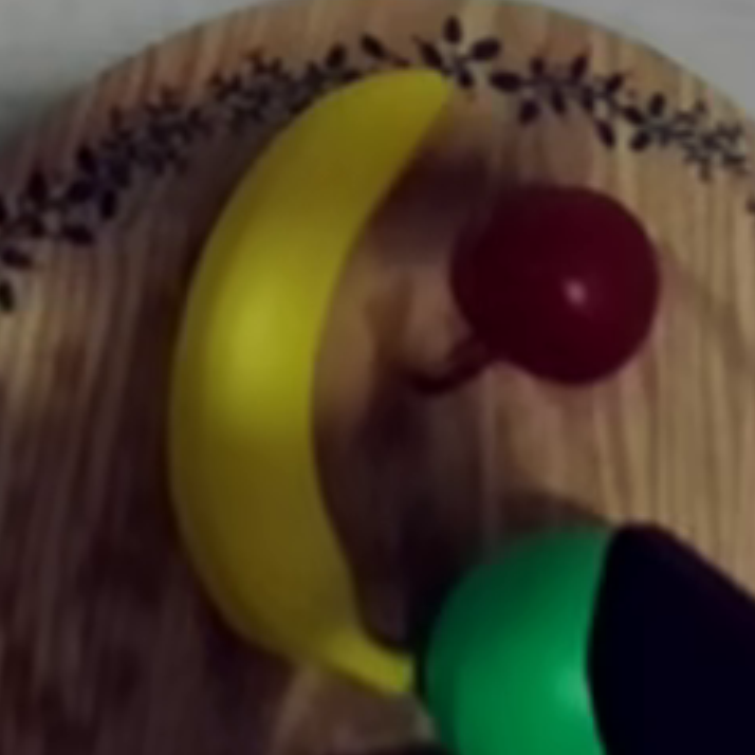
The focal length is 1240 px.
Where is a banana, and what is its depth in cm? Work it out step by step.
Position in the image: (255, 528)
Edge pixels: (283, 650), (318, 103)
Apparent size = √((318 − 283)² + (650 − 103)²) = 548 px
True size ≈ 12.6 cm
Distance = focal length × true size ÷ apparent size = 1240 × 12.6 ÷ 548 = 28.5 cm
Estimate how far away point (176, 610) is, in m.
0.287
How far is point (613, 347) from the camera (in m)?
0.274
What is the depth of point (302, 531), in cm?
27.1
